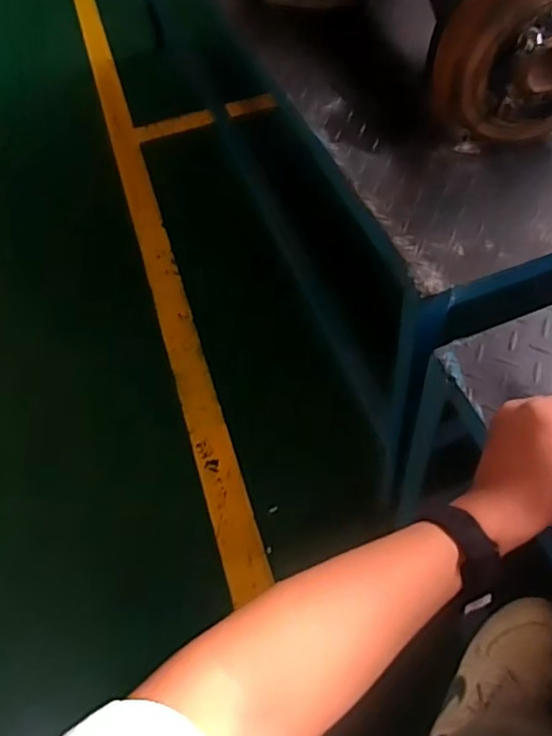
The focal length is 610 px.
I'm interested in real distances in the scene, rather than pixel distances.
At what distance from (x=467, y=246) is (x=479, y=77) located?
189mm

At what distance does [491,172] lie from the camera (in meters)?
0.733

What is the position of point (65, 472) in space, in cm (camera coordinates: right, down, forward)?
(-51.9, 25.3, 154.4)

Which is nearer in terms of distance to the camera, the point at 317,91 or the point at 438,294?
the point at 438,294

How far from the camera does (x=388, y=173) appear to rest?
0.751m

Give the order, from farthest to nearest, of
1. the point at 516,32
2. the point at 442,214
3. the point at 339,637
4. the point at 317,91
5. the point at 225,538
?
the point at 225,538 → the point at 317,91 → the point at 442,214 → the point at 516,32 → the point at 339,637

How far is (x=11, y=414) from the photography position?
1.519m

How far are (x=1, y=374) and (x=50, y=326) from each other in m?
0.196

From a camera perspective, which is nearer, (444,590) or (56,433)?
(444,590)

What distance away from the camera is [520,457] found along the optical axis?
1.539 feet

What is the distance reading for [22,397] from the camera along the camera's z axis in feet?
5.081

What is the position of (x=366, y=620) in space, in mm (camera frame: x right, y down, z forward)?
(60, 165, 417)

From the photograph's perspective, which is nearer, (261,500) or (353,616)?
(353,616)

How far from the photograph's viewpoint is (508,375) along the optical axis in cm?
58.3

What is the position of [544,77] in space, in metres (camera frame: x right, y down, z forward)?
(0.304, -0.328, 0.657)

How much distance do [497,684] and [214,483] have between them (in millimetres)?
649

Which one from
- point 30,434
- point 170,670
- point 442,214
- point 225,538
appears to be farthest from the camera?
point 30,434

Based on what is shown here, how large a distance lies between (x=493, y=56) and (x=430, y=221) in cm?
18.7

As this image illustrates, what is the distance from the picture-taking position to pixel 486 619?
825 mm

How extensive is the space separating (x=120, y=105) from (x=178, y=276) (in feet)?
2.276

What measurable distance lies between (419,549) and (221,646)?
0.503ft

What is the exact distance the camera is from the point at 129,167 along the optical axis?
1.696m

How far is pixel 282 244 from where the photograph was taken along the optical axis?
129.0cm
